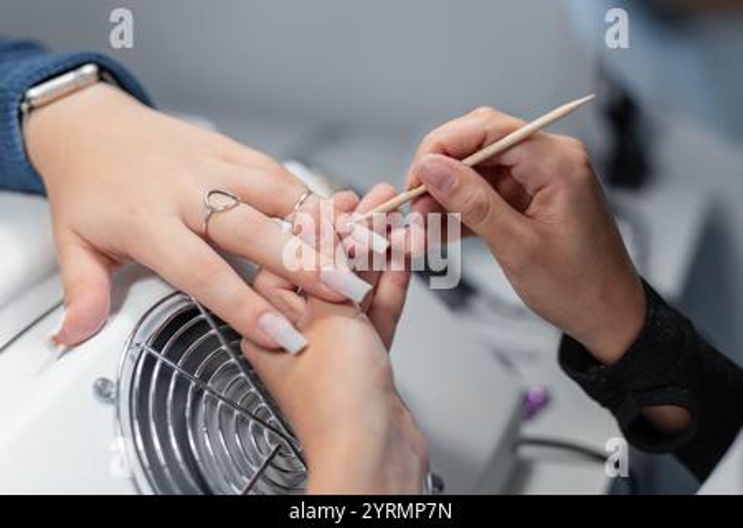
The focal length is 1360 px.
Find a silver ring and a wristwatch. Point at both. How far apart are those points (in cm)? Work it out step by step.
Silver ring: pixel (217, 205), depth ~ 60.9 cm
Wristwatch: pixel (61, 88), depth ~ 66.8 cm
Gap in the image plane ~ 10.2 cm
Depth gap = 66.8 - 60.9 = 5.9 cm
Distance = sqrt(gap in the image plane**2 + depth gap**2) = sqrt(10.2**2 + 5.9**2) = 11.8 cm
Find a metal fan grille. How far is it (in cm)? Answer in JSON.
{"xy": [200, 410], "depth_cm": 58.6}
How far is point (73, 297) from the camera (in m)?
0.584
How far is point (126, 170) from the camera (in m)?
0.623
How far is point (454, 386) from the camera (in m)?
0.675
